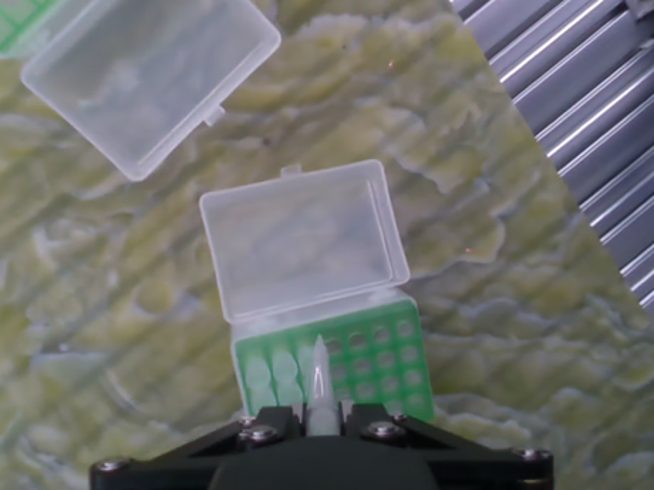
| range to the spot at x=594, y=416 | 0.63 m |
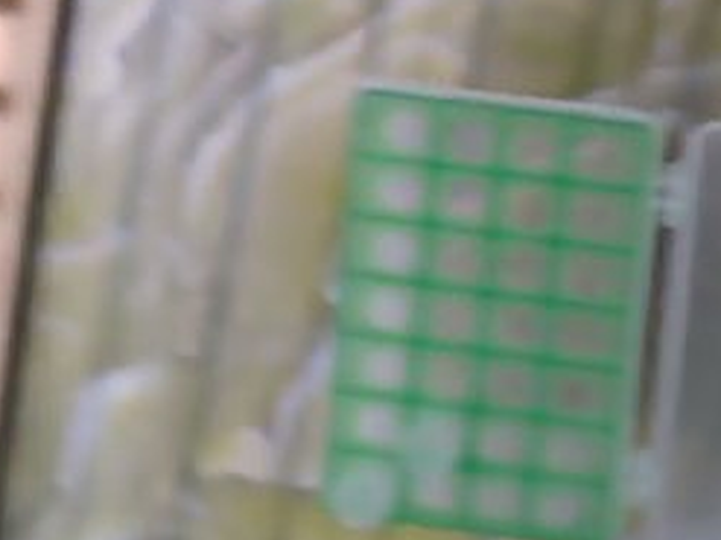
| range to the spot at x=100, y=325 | 0.53 m |
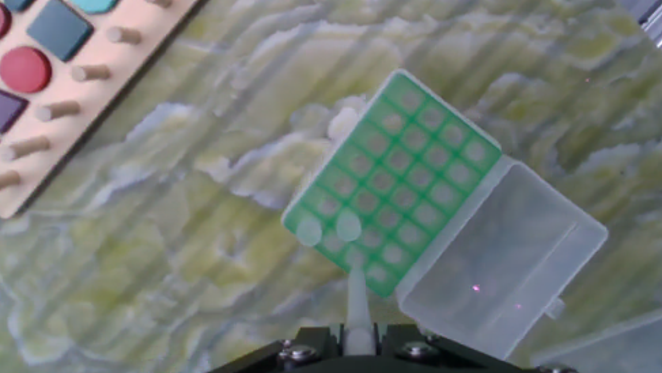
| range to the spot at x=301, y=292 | 0.54 m |
